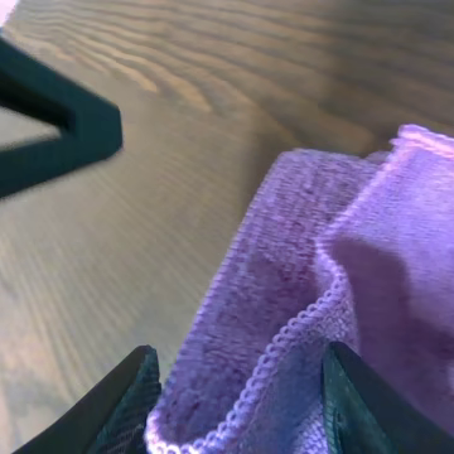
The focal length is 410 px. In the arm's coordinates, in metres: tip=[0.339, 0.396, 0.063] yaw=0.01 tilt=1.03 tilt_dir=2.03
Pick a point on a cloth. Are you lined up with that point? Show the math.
Cloth: pixel (423, 257)
Spot straight below the gripper: (346, 393)
Error right in the image ≈ 0.039 m
Error up in the image ≈ 0.033 m
Image right, in the arm's axes = (cos(yaw), sin(yaw)) = (cos(0.01), sin(0.01)) = (1.000, 0.010)
Image up, in the arm's axes = (-sin(yaw), cos(yaw)) = (-0.010, 1.000)
Move = error right * image right + error up * image up = 0.039 * (1.000, 0.010) + 0.033 * (-0.010, 1.000) = (0.039, 0.033) m
Goal = tip + move = (0.339, 0.396) + (0.039, 0.033) = (0.378, 0.429) m
Length of the move = sqrt(0.039^2 + 0.033^2) = 0.051 m
Lined up (within 0.02 m)? 0.051 >= 0.02, so no
